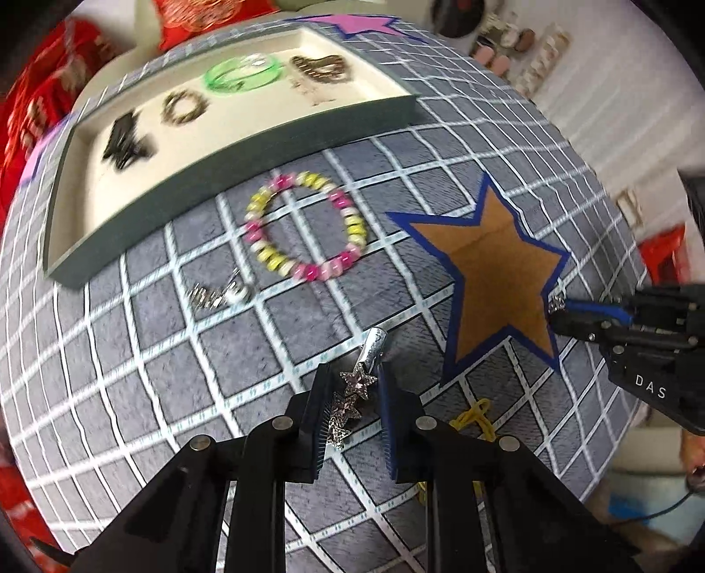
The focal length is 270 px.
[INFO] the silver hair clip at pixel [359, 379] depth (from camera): 4.9in
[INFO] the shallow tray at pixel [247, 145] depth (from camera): 5.0in
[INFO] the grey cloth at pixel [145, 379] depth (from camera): 4.4in
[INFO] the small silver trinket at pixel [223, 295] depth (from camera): 5.2in
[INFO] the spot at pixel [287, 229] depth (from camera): 5.7in
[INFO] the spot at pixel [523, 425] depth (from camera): 5.3in
